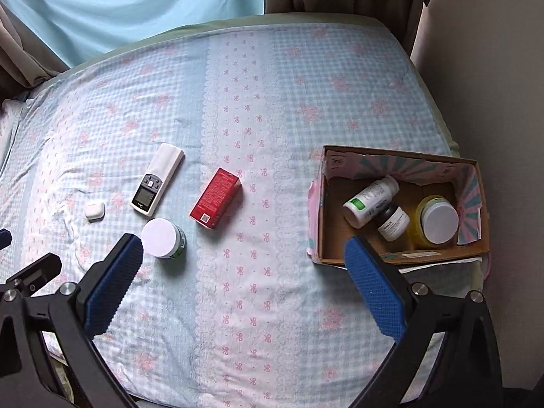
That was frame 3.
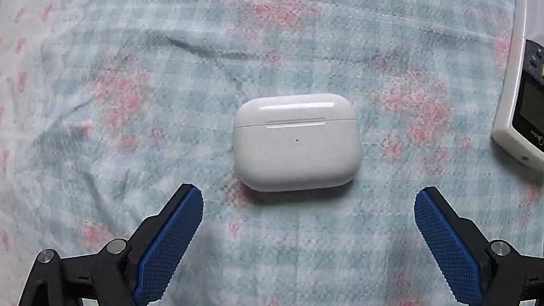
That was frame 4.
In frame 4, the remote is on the right.
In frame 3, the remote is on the left.
